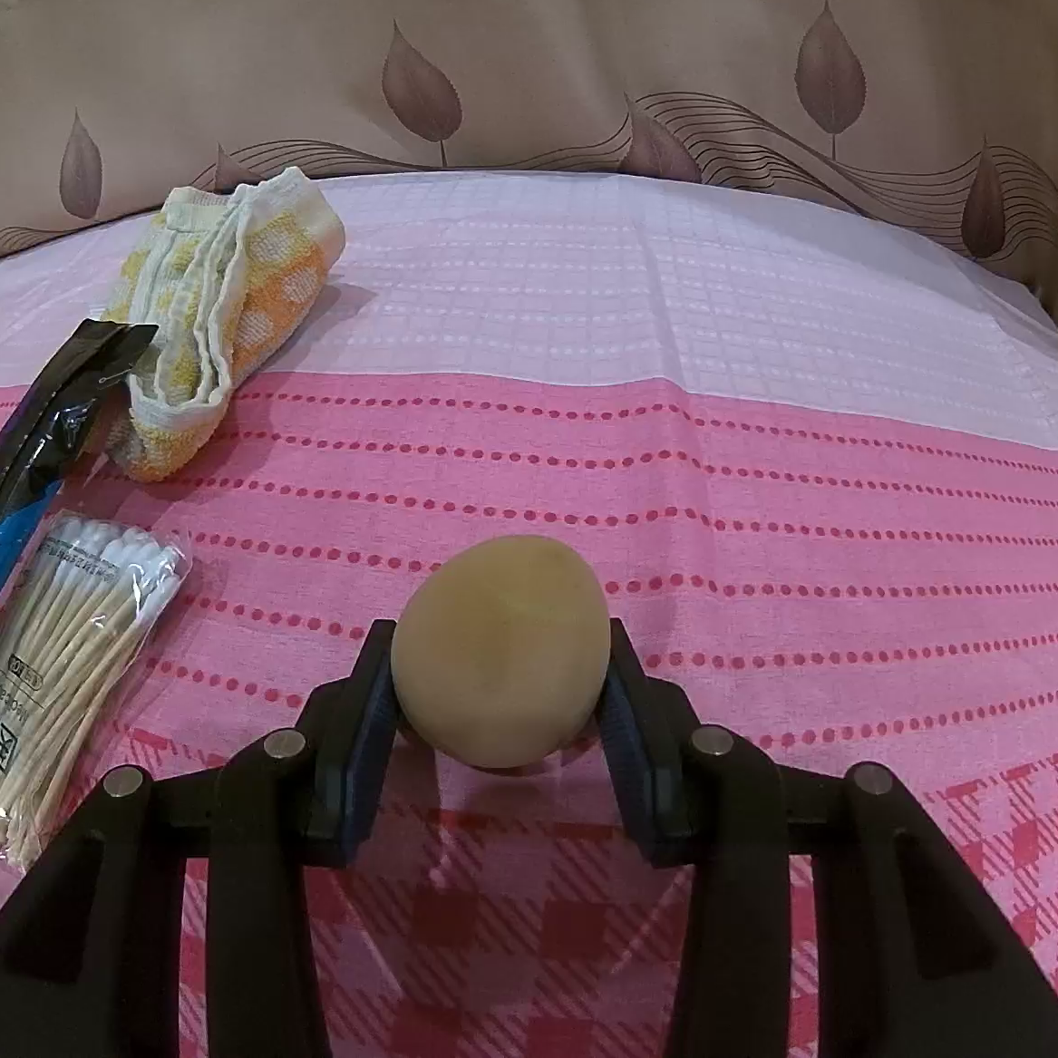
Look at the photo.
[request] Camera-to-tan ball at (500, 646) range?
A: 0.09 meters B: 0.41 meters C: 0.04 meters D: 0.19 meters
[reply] A: 0.09 meters
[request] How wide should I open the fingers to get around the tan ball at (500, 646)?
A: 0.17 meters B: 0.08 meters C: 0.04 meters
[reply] C: 0.04 meters
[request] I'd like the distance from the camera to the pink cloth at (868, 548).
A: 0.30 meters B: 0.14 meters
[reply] B: 0.14 meters
